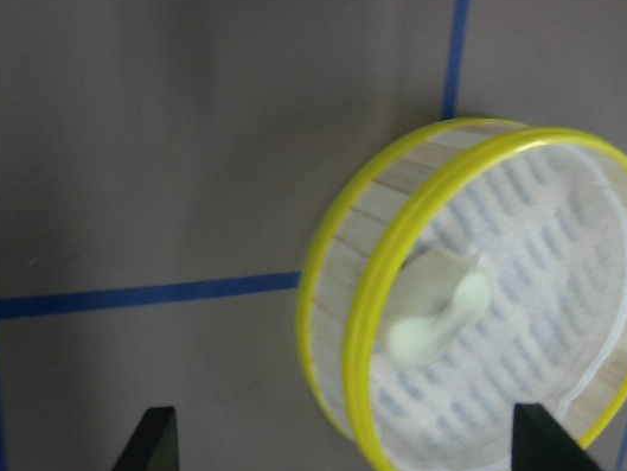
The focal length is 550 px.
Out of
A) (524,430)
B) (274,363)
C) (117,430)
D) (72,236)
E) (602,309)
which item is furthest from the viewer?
(602,309)

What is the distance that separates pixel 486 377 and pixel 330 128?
0.178m

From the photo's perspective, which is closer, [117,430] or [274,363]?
[117,430]

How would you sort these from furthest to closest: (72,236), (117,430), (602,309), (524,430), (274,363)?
1. (602,309)
2. (274,363)
3. (117,430)
4. (72,236)
5. (524,430)

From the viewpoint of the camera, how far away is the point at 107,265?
0.835ft

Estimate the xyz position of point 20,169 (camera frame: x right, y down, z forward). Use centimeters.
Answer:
(-12.3, -2.8, 22.7)

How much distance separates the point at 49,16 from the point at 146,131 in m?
0.059

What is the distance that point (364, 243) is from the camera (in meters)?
0.262

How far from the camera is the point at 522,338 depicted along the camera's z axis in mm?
341

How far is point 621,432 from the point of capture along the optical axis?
0.487m

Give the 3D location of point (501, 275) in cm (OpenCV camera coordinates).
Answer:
(11.0, 2.3, 32.4)

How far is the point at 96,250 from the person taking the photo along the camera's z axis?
0.823 ft

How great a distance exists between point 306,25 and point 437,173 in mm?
95

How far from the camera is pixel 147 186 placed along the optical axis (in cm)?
25.2

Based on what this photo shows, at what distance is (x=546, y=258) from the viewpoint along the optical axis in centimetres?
33.7

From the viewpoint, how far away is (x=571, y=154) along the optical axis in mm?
307

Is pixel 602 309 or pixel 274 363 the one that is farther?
pixel 602 309

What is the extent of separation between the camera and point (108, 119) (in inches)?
9.27

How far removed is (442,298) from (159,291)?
14.6cm

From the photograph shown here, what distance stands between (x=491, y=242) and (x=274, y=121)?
0.142 metres

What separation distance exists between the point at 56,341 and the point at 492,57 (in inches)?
10.79

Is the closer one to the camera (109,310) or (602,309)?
(109,310)

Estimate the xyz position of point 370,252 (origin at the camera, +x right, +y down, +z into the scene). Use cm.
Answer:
(2.6, 0.8, 25.6)
